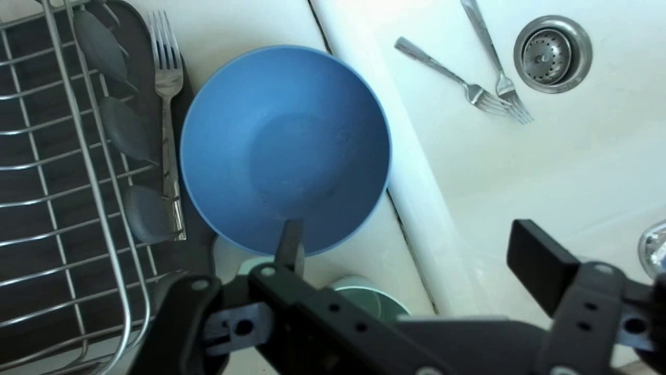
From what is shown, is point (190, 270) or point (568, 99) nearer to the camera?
point (190, 270)

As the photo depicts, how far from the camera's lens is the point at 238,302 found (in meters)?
0.111

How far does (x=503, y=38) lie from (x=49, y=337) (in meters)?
0.638

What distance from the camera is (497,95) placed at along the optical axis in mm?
547

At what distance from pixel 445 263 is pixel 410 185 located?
77mm

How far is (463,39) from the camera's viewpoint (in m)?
0.550

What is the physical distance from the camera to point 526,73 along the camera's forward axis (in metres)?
0.554

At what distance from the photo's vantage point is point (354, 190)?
34.0cm

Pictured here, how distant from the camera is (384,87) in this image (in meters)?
0.355

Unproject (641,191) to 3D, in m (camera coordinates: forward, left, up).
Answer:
(0.531, -0.425, -0.002)

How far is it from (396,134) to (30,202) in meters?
0.320

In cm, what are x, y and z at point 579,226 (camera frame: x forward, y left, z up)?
(52.6, -33.6, -5.0)

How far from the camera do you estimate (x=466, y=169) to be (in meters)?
0.536

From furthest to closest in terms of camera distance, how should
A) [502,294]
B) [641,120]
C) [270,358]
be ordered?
1. [641,120]
2. [502,294]
3. [270,358]

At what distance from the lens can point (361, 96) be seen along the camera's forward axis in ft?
1.042

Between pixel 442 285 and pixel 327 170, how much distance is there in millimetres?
150

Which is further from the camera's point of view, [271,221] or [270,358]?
[271,221]

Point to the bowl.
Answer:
[285, 150]
